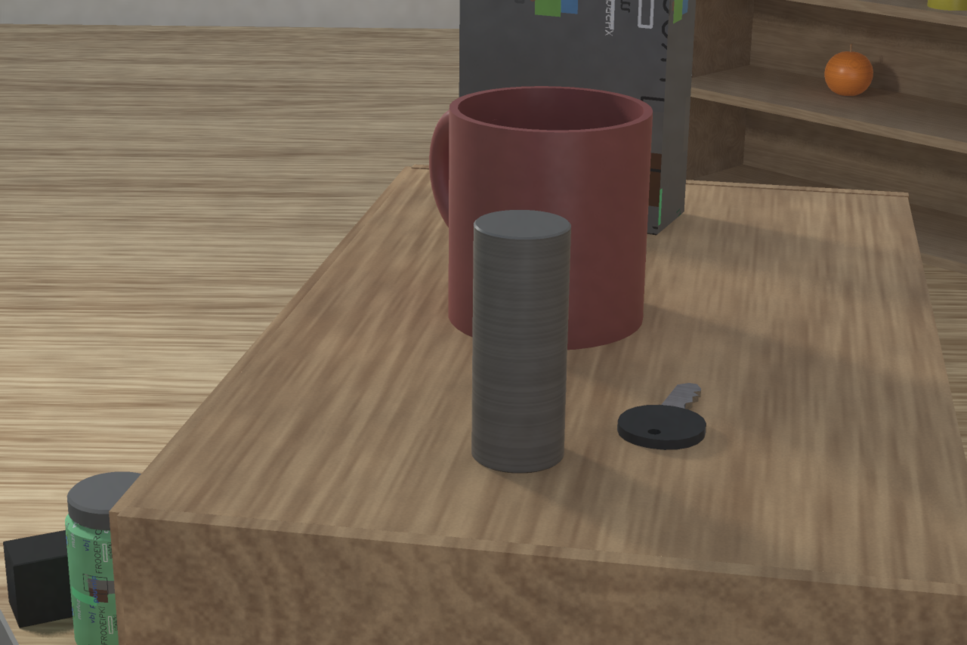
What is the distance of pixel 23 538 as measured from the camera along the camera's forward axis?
3.908ft

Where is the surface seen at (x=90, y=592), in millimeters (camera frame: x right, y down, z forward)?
(-262, 180, 1113)

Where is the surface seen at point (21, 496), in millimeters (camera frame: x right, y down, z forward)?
(-377, 142, 1366)

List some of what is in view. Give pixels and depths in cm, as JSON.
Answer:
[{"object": "key", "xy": [665, 421], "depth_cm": 50.8}, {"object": "mug", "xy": [556, 183], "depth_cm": 55.2}]

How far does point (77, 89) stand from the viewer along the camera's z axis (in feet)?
9.16

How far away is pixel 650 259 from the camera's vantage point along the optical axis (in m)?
0.67

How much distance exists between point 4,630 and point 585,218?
700mm

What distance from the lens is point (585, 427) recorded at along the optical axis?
51.2 centimetres

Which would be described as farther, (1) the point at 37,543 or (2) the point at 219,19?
(2) the point at 219,19

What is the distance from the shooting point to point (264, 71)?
2947 mm

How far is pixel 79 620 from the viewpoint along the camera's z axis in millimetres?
1128

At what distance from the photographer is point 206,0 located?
3.33 metres

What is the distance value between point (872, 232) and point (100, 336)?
115.0cm

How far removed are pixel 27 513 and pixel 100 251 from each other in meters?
0.68

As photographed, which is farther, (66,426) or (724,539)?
(66,426)

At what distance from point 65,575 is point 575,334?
0.71 meters

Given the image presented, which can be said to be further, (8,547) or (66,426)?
(66,426)

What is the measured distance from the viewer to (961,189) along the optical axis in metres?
2.10
